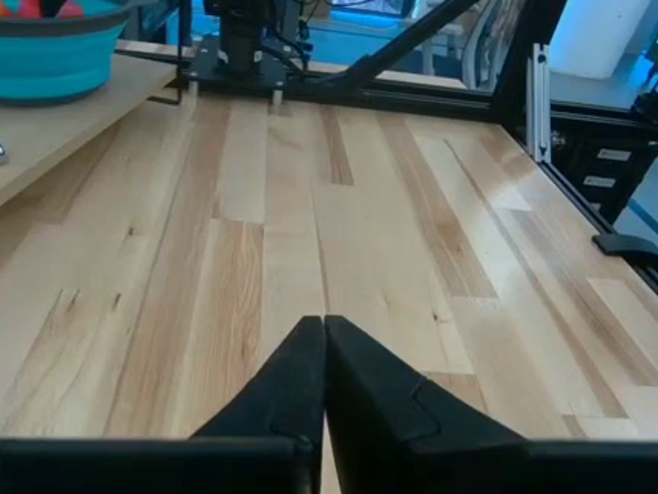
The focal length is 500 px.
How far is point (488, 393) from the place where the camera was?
0.306m

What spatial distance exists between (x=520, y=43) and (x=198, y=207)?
1.562 ft

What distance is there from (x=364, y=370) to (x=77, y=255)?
1.049 feet

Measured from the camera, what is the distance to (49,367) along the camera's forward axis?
0.261 m

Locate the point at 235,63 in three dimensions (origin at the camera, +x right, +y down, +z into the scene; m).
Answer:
(-0.120, -0.233, 0.623)

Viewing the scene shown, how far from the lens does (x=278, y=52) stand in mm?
647

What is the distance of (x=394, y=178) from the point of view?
517 millimetres

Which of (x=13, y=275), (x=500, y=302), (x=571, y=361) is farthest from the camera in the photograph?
(x=500, y=302)

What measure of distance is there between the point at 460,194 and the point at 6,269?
1.328ft

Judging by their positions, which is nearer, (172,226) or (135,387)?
(135,387)

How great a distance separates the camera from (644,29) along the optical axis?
142.38 inches

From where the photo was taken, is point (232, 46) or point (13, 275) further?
point (232, 46)

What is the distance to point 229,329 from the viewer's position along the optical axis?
31.0 cm

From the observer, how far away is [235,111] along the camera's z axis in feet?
1.953

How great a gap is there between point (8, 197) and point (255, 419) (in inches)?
13.37

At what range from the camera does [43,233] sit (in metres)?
0.350

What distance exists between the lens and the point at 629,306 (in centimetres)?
40.4

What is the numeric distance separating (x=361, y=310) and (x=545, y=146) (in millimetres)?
397

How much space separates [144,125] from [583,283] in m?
0.448

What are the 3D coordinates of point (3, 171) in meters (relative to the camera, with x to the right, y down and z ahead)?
(-0.227, -0.053, 0.327)

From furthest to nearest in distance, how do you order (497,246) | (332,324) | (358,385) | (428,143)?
(428,143) > (497,246) > (332,324) > (358,385)

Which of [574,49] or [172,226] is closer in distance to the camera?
[172,226]

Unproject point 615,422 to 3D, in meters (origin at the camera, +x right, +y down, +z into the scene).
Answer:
(0.168, 0.103, 0.305)
